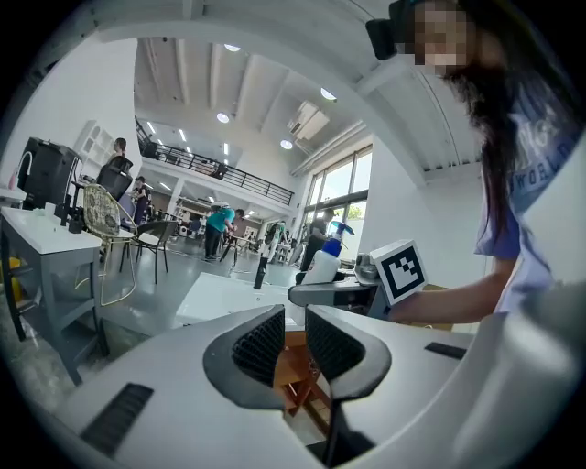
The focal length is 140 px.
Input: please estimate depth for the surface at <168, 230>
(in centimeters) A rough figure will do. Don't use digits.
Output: One hundred seventeen centimetres.
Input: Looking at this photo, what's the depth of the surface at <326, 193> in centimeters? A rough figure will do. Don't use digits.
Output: Five hundred nine centimetres.
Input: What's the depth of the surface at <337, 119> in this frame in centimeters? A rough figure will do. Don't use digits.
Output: Three hundred eighty-five centimetres.
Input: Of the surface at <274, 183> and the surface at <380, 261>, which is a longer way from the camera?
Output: The surface at <274, 183>.
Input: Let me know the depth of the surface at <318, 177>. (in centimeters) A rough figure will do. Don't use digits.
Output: Five hundred ninety-two centimetres.
